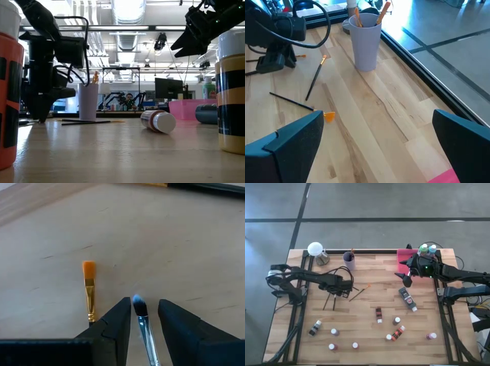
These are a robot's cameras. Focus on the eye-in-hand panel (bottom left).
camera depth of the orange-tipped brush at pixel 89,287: 4.4 inches
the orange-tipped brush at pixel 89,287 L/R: Left
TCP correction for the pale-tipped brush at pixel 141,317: 0.1 inches to the left and 0.3 inches down
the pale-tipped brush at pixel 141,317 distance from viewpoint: 4.3 inches
